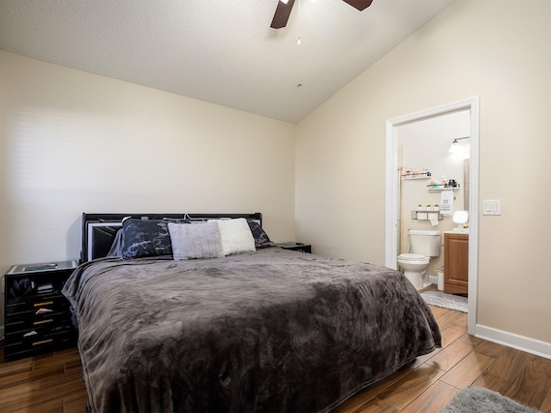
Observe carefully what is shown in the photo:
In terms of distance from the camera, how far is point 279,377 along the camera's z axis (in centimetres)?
132

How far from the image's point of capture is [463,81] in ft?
8.79

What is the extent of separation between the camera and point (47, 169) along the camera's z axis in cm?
269

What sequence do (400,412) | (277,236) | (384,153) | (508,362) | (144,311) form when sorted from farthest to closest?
(277,236) → (384,153) → (508,362) → (400,412) → (144,311)

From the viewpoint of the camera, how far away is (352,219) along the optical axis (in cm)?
368

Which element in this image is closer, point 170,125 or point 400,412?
point 400,412

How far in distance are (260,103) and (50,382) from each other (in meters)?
3.41

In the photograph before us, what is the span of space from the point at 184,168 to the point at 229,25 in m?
1.60

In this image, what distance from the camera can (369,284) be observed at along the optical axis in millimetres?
1863

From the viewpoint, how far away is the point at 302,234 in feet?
14.5

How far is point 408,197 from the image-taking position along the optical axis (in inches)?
186

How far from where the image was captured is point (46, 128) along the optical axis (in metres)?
2.69

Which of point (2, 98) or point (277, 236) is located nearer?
point (2, 98)

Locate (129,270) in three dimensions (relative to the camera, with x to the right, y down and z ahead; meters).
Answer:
(-1.05, 0.46, 2.12)

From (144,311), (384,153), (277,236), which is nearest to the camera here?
(144,311)

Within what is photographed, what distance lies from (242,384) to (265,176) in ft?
10.6

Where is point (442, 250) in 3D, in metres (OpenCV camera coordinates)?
(2.45, 0.64, 4.27)

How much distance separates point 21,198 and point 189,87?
6.39 feet

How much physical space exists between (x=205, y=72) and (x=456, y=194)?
12.3 feet

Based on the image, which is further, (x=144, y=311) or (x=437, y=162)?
(x=437, y=162)

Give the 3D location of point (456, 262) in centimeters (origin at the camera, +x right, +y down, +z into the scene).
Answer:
(234, 72, 374)

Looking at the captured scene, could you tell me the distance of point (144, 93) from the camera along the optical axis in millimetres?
3229

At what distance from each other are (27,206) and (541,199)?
428 centimetres
